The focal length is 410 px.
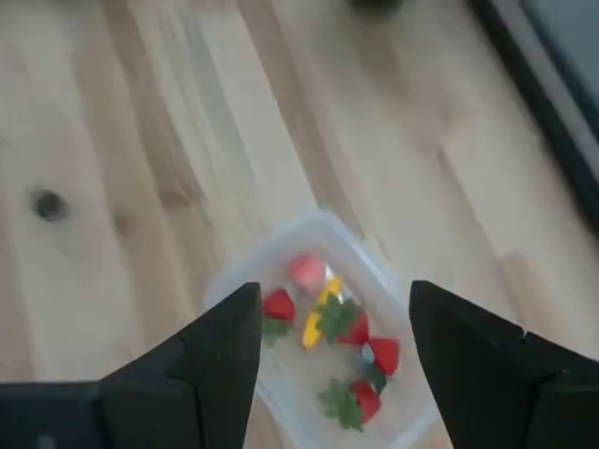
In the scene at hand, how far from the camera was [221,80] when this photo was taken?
0.40 meters

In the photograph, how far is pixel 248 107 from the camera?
38.8 centimetres

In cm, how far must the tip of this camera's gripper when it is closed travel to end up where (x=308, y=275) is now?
21.3

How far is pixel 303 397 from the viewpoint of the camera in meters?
0.33

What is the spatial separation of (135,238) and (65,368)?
118 millimetres

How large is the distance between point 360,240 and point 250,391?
28.1cm

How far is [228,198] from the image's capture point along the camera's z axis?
14.37 inches

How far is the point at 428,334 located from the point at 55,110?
0.41m

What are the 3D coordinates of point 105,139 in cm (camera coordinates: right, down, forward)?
(-18.1, -7.9, 37.5)

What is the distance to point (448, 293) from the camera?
96 mm

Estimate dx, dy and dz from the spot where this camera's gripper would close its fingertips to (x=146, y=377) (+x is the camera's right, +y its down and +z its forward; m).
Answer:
(-0.033, 0.003, -0.050)

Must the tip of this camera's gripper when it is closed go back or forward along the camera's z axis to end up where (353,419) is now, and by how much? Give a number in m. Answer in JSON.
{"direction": "forward", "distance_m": 0.192}

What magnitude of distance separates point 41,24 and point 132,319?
0.31 meters

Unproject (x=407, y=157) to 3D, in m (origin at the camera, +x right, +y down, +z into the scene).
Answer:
(0.101, -0.063, 0.382)

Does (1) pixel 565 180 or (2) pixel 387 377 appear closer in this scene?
(2) pixel 387 377

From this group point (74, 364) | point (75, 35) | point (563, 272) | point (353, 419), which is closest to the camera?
point (353, 419)

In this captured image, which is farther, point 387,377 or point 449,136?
point 449,136

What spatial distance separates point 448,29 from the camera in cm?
41.9

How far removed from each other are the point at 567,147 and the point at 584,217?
0.219ft

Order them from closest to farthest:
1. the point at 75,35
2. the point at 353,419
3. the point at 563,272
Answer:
the point at 353,419 → the point at 563,272 → the point at 75,35

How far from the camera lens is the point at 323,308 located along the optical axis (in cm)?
32.1

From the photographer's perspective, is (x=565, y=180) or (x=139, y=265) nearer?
(x=139, y=265)

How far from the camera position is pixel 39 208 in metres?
0.35

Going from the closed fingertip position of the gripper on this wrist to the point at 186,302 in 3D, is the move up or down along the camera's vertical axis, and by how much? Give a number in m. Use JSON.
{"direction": "down", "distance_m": 0.047}

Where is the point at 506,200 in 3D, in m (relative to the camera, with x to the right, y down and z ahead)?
(0.191, -0.022, 0.374)

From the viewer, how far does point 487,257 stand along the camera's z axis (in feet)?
1.18

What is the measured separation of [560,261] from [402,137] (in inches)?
7.11
